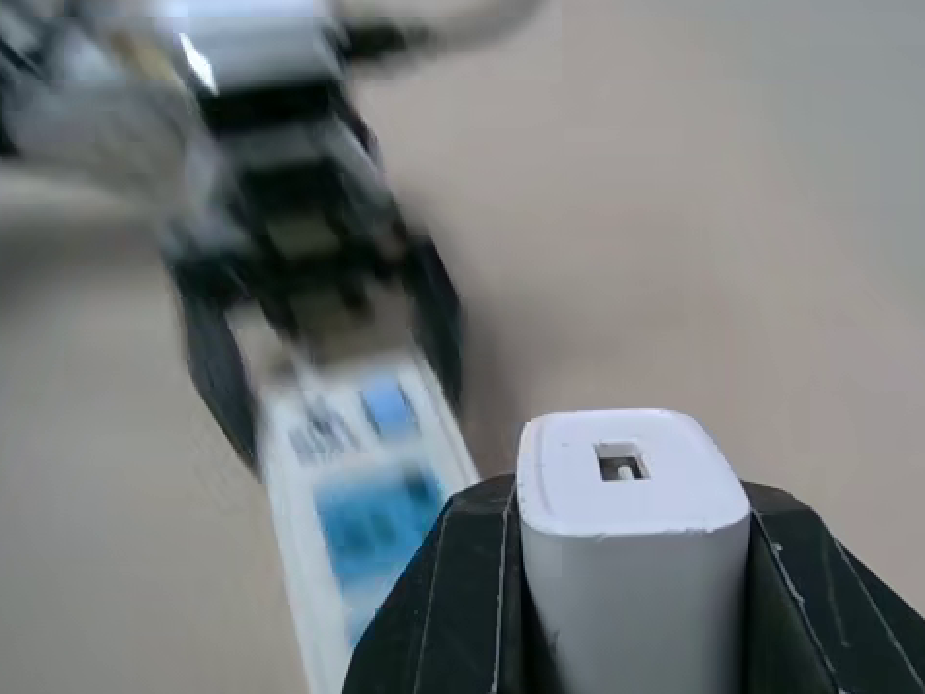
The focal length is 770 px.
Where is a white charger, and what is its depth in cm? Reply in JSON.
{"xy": [632, 504], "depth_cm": 7.3}
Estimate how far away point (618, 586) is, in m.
0.068
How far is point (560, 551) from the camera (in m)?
0.068
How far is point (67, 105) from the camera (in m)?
0.276
